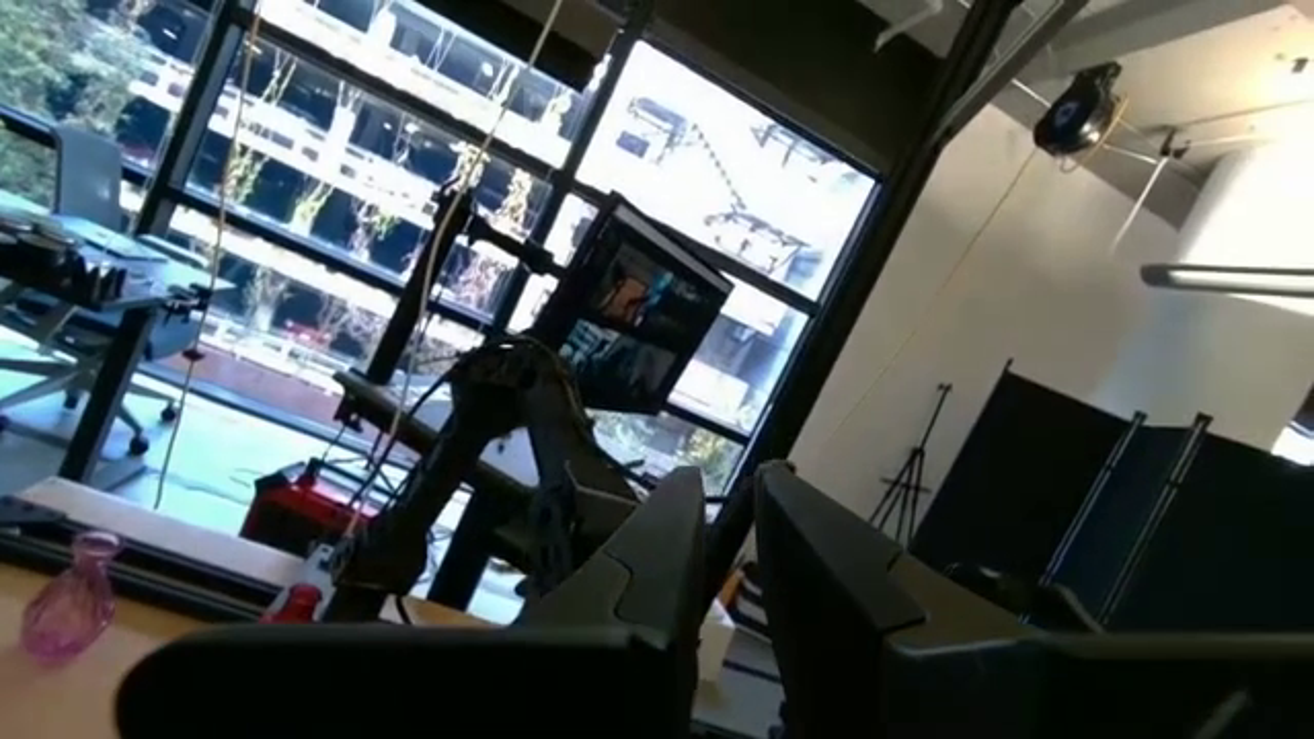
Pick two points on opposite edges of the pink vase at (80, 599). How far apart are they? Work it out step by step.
Physical span ≈ 6.1 cm
Opposite edges: (51, 579), (110, 621)
Apparent span = √((110 − 51)² + (621 − 579)²) = 72 px
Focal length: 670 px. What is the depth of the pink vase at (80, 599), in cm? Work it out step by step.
Depth = focal length × physical span ÷ apparent span = 670 × 6.1 ÷ 72 = 56.8 cm
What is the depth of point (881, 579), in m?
0.07
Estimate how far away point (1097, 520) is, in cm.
255.1
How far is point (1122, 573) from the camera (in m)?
2.34
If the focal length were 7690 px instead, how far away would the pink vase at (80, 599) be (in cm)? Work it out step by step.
Depth = focal length × physical span ÷ apparent span = 7690 × 6.1 ÷ 72 = 651.5 cm
